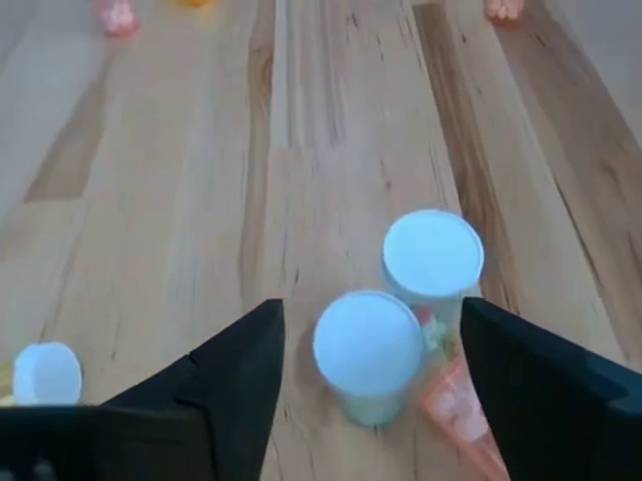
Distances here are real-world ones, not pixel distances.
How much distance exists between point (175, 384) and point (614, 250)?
0.176 m

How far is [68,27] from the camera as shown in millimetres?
306

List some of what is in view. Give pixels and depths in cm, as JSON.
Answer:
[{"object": "pink bottle", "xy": [458, 402], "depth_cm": 14.8}, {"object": "upright pale green bottle", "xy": [369, 350], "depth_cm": 10.1}]

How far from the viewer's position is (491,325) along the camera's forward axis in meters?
0.087

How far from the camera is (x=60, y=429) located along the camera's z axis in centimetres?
3.6

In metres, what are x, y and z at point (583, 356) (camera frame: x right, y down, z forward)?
(0.044, 0.020, 0.071)

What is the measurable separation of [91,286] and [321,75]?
16.2 centimetres

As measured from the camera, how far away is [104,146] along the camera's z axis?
0.777ft

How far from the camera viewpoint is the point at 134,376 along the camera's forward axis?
16.8cm

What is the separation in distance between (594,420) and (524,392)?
1.7 centimetres

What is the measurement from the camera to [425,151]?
0.208 metres

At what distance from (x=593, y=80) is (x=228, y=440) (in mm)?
248

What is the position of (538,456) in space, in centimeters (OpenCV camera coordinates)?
(3.7, 3.7, 7.2)

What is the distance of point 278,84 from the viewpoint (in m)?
0.247

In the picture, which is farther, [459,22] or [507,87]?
[459,22]

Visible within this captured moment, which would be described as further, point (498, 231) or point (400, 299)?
point (498, 231)

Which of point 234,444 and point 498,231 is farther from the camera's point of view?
point 498,231

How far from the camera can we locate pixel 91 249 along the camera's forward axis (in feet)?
0.662
